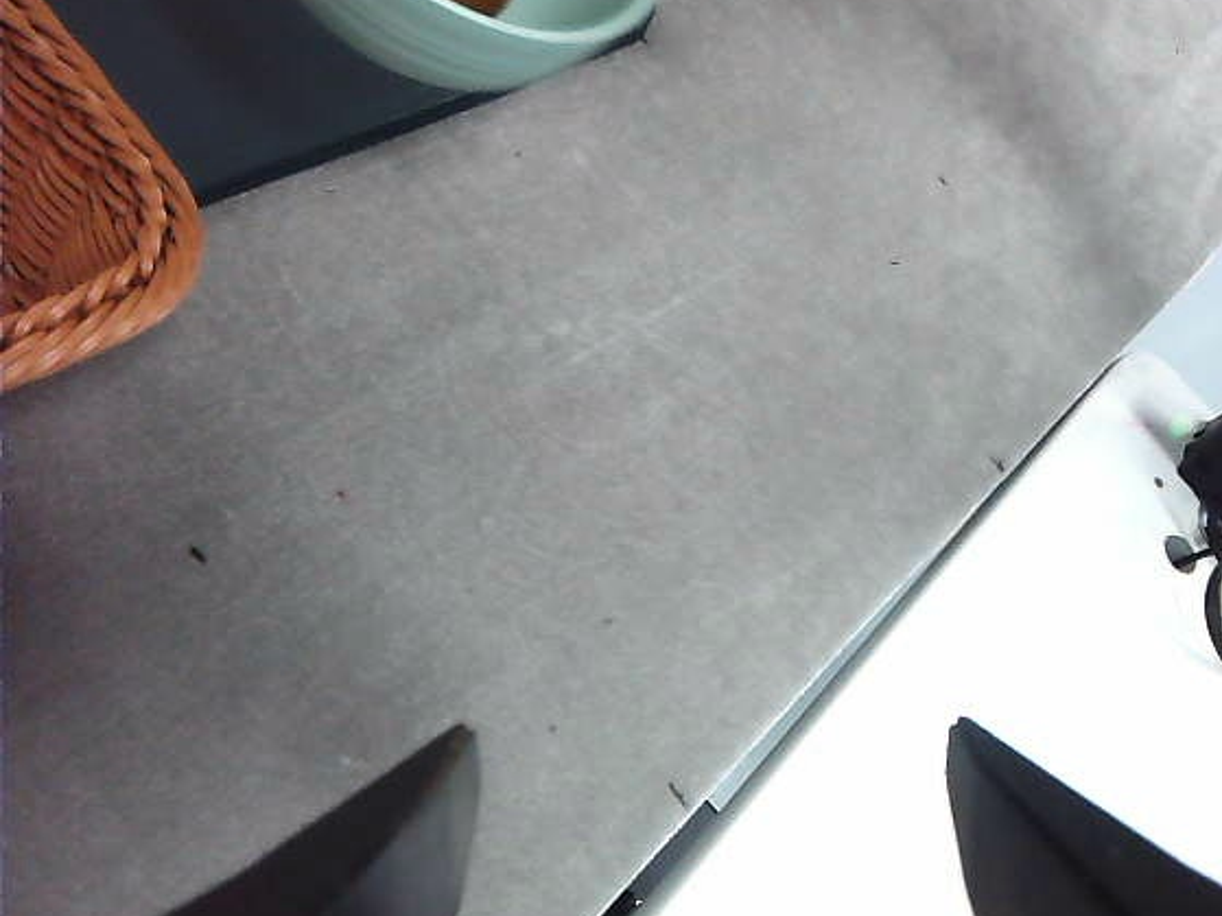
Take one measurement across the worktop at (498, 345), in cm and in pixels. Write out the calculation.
Real span ≈ 24.7 cm
Edges: (324, 167), (817, 670)
Span in the image = sqrt((817 - 324)^2 + (670 - 167)^2) = 704 px
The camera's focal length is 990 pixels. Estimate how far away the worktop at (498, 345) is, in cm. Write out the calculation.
Distance = focal length * real span / span in the image = 990 * 24.7 / 704 = 34.7 cm
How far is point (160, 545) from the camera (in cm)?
27.6
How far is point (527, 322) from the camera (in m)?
0.36
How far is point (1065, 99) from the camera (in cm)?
59.4
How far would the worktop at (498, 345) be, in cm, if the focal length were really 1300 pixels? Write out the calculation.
Distance = focal length * real span / span in the image = 1300 * 24.7 / 704 = 45.6 cm
